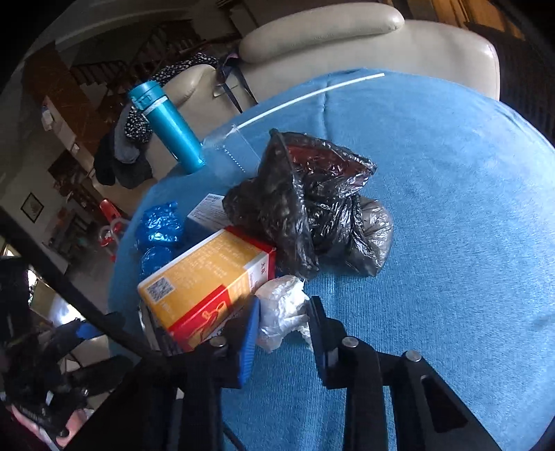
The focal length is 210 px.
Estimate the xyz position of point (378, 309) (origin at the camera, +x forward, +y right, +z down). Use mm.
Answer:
(128, 65, 43)

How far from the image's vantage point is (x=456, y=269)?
115 millimetres

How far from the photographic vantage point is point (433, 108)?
23.3cm

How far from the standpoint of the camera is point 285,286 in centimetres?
12.0

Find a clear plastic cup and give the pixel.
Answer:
(228, 149)

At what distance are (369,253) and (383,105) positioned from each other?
0.319m

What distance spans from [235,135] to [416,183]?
207 millimetres

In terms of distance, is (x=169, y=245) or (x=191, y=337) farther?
(x=169, y=245)

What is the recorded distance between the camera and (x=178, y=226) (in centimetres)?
23.5

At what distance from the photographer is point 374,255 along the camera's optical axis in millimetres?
128

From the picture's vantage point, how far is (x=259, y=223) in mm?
136

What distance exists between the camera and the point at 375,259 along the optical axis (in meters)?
0.128

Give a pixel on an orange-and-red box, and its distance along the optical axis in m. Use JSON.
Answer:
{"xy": [208, 277], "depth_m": 0.115}

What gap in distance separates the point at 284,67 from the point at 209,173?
45.9 cm

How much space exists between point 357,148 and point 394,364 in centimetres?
24.0

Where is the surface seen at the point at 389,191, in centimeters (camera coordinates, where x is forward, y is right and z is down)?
(17.8, 10.1, -5.0)

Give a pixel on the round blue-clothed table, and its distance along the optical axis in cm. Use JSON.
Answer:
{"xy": [451, 194], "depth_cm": 14.7}

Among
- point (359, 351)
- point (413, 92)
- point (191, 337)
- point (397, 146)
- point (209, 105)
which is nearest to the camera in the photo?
point (359, 351)

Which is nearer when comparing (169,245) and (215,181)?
(169,245)

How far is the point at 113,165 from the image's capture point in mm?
824

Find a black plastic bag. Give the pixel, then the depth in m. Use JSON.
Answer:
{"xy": [305, 211], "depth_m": 0.117}

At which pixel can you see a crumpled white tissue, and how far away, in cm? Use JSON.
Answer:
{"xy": [282, 312], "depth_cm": 11.1}
